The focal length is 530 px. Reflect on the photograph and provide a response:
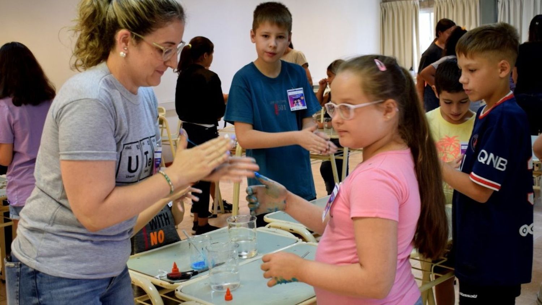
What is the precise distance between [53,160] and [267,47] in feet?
4.37

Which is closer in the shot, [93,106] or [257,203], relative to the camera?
[93,106]

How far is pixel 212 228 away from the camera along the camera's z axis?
4.73 meters

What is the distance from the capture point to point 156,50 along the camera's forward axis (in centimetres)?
131

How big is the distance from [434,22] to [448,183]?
33.8 ft

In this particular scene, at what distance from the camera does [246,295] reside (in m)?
1.65

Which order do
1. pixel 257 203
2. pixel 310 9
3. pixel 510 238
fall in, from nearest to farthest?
pixel 257 203
pixel 510 238
pixel 310 9

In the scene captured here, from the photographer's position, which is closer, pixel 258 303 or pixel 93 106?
pixel 93 106

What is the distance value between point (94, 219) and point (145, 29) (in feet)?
1.53

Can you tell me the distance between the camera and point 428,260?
6.77ft

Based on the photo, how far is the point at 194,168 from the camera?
1.22 m

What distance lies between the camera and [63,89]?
1.22 metres

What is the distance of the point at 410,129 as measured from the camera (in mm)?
1335

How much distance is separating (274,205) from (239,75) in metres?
1.01

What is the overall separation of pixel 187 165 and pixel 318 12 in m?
9.65

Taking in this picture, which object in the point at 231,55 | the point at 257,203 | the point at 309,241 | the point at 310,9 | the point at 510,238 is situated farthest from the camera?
the point at 310,9

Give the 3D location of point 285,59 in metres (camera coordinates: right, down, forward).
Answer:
(0.15, -0.95, 5.48)

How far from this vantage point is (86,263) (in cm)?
126

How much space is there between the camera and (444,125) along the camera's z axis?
2400 mm

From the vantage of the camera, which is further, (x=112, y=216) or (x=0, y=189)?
(x=0, y=189)

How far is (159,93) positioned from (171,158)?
924 millimetres

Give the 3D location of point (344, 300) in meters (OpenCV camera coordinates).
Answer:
(0.18, 0.36, 1.31)

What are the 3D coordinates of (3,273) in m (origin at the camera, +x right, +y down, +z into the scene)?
(-1.89, 0.85, 3.77)
